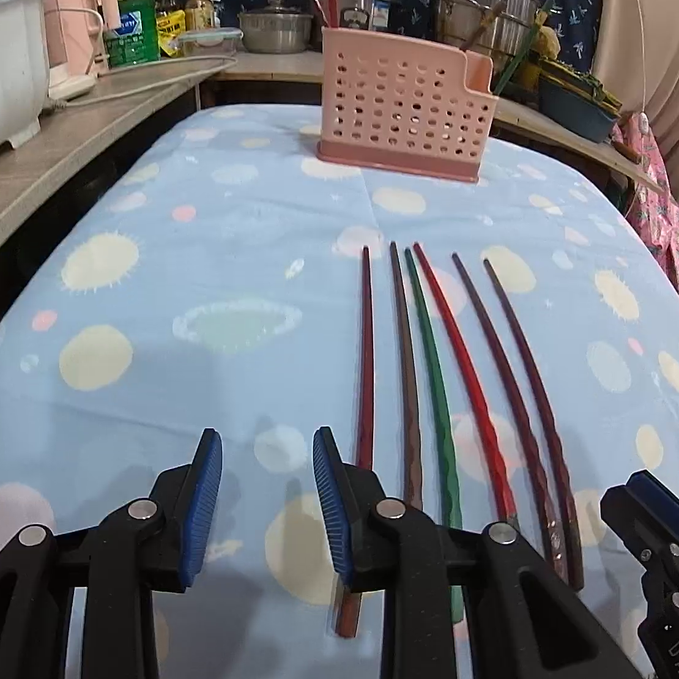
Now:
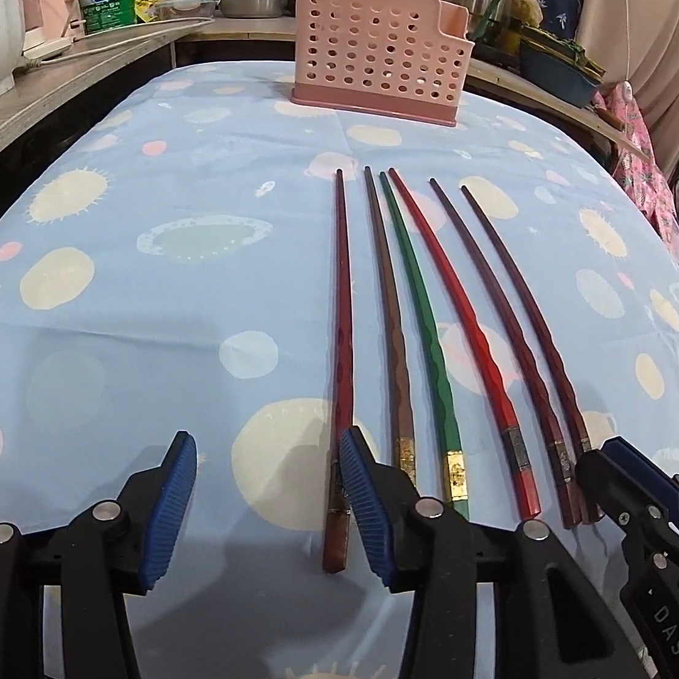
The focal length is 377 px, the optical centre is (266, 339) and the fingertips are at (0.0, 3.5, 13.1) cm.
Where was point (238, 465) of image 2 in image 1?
[270, 550]
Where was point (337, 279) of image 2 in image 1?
[362, 373]
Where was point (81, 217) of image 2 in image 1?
[114, 290]
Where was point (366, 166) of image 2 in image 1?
[392, 241]
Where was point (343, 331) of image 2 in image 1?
[365, 428]
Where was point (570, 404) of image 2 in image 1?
[564, 488]
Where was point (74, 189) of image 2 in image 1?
[106, 257]
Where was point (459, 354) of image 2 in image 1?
[469, 445]
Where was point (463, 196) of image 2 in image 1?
[485, 270]
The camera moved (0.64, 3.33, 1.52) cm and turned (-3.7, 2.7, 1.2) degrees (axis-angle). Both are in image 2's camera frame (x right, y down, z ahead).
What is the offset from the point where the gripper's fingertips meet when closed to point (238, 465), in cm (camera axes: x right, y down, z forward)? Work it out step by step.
In image 1: (270, 550)
Lens distortion: too large to triangulate
Depth by eye ≈ 12.8 cm
Right of the camera ≈ -1.0 cm
Down from the camera ≈ 4.5 cm
From the fingertips = (right, down, depth) - fingertips = (-1.0, 4.5, 12.8) - (0.0, 3.5, 13.1) = (-1.0, 1.0, -0.3) cm
Between the fingers? yes
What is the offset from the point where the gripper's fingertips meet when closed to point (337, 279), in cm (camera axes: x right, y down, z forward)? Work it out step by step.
In image 1: (362, 373)
Lens distortion: small
Corrected for the turn = (362, 373) rotated by (3.7, -2.7, -1.2) degrees = (343, 347)
Disparity in y = 347 - 279 = 68 px
Pixels from centre = 347 - 339 = 8 px
Depth = (focal length × move down - pixels from centre × move ahead) / disparity = (377 × 3.33 - 8 × 1.52) / 68 = (1255.41 - 12.16) / 68 = 1243.25 / 68 = 18.3 cm
Right of the camera ≈ 3.6 cm
Down from the camera ≈ -3.0 cm
From the fingertips = (right, down, depth) - fingertips = (3.6, -3.0, 18.3) - (0.0, 3.5, 13.1) = (3.6, -6.5, 5.2) cm
Between the fingers? no
